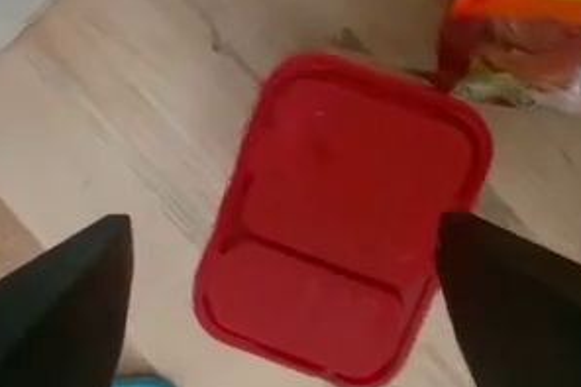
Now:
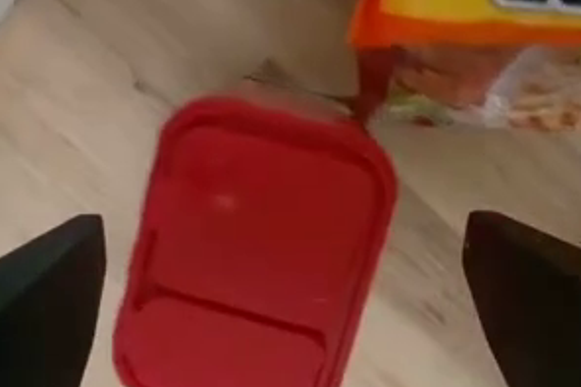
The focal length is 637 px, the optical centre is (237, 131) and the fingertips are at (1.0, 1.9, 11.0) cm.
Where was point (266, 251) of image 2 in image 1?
[357, 204]
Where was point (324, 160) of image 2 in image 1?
[425, 120]
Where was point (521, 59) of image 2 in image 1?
out of view
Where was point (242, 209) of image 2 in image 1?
[339, 161]
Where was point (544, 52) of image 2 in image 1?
out of view
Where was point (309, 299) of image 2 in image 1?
[392, 256]
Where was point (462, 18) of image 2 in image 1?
out of view
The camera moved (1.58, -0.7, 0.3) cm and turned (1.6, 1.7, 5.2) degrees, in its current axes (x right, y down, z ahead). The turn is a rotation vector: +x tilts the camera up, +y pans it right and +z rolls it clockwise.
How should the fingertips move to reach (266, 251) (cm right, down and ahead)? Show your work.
In image 1: (357, 204)
Lens distortion: small
Without the rotation = (357, 204) rotated by (-1.6, -1.7, -5.2) degrees = (345, 211)
Parallax in x = 345 - 266 = 79 px
Pixels from centre = 345 - 237 = 108 px
Depth = (focal length * move right - pixels from centre * move ahead) / parallax = (637 * 1.58 - 108 * 0.3) / 79 = (1006.46 - 32.4) / 79 = 974.06 / 79 = 12.3 cm
Right of the camera = (x - centre x) * depth / focal length = (266 - 237) * 12.3 / 637 = 0.6 cm
Down from the camera = (y - centre y) * depth / focal length = (251 - 131) * 12.3 / 637 = 2.3 cm
Offset = (right, down, depth) - fingertips = (0.6, 2.3, 12.3) - (1.0, 1.9, 11.0) = (-0.4, 0.4, 1.3) cm
Would the fingertips close on that exact spot? maybe
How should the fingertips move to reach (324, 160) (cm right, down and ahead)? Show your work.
In image 1: (425, 120)
Lens distortion: small
Without the rotation = (425, 120) rotated by (-1.6, -1.7, -5.2) degrees = (404, 122)
Parallax in x = 404 - 324 = 80 px
Pixels from centre = 404 - 237 = 167 px
Depth = (focal length * move right - pixels from centre * move ahead) / parallax = (637 * 1.58 - 167 * 0.3) / 80 = (1006.46 - 50.1) / 80 = 956.36 / 80 = 12.0 cm
Right of the camera = (x - centre x) * depth / focal length = (324 - 237) * 12.0 / 637 = 1.6 cm
Down from the camera = (y - centre y) * depth / focal length = (160 - 131) * 12.0 / 637 = 0.5 cm
Offset = (right, down, depth) - fingertips = (1.6, 0.5, 12.0) - (1.0, 1.9, 11.0) = (0.6, -1.4, 1.0) cm
Would the fingertips close on that exact spot? maybe
